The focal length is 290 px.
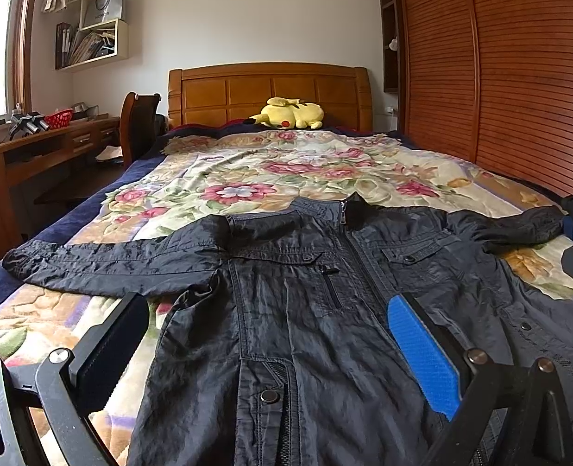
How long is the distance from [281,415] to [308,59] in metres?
2.135

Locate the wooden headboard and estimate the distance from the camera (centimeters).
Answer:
[270,90], 178.3 centimeters

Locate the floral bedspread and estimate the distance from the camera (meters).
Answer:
(274,174), 0.959 meters

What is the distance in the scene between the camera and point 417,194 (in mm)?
748

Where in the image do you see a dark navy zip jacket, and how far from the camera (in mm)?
(321, 322), 304 mm

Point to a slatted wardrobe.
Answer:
(506, 58)

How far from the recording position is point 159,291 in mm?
336

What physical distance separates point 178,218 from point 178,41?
175.7 cm

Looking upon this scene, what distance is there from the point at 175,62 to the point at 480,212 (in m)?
2.035

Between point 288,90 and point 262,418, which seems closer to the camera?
point 262,418

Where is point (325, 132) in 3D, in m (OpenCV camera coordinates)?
(0.240, -0.590, 1.623)

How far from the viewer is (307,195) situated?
29.24 inches

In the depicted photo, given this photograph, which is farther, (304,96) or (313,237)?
(304,96)

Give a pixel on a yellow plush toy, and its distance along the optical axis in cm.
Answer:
[291,114], 165.2 cm

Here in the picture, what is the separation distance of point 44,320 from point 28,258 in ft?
0.591

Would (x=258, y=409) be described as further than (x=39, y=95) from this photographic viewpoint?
No

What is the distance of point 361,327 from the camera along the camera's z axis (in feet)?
0.954

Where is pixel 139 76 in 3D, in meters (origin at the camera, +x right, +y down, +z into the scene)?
(-1.067, -1.142, 1.671)

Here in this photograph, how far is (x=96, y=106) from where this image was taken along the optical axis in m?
1.684

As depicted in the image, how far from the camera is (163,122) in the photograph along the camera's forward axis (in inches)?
68.91

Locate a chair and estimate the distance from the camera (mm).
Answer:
(140, 123), 1232 mm

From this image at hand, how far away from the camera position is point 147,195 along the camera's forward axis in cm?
75.5

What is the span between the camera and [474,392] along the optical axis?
0.173 ft
